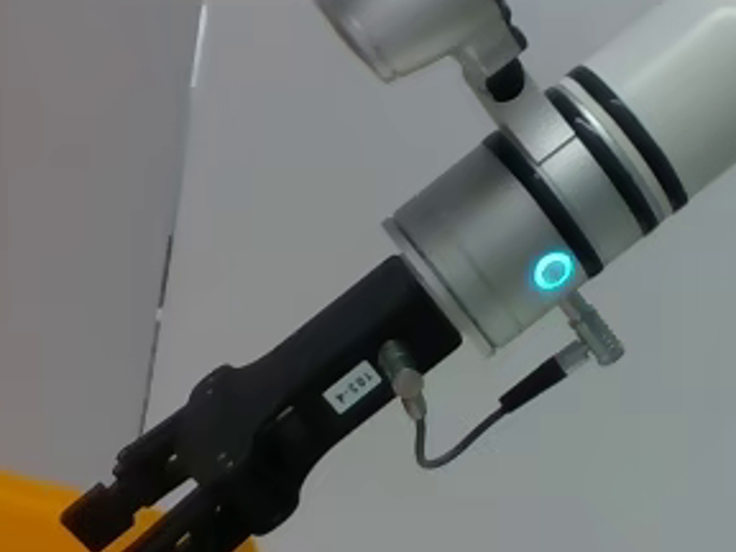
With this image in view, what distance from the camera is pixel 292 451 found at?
545 millimetres

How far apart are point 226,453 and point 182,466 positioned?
26 millimetres

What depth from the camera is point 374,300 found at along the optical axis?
0.550 m

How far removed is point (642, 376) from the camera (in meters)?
0.884

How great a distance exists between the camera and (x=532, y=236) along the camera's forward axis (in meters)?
0.534

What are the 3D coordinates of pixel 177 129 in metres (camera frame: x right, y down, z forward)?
(-0.111, -0.085, 0.931)

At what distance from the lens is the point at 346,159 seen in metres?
0.923

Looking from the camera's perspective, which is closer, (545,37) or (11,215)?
(11,215)

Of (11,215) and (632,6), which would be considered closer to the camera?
(11,215)

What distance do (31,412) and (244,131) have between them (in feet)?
0.712

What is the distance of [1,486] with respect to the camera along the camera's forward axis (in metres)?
0.612

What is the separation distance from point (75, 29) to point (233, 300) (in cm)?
20.3

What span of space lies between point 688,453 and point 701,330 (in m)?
0.071

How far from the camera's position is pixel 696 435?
87.6cm

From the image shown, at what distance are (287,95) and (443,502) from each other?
25.7 centimetres

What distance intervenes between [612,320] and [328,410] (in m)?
0.373

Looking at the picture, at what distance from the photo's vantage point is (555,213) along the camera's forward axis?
0.532 meters

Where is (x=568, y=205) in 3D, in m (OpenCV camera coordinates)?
(0.069, -0.024, 0.531)

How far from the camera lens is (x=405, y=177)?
91.5cm

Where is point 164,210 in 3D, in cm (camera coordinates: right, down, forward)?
(-11.9, -3.8, 93.1)
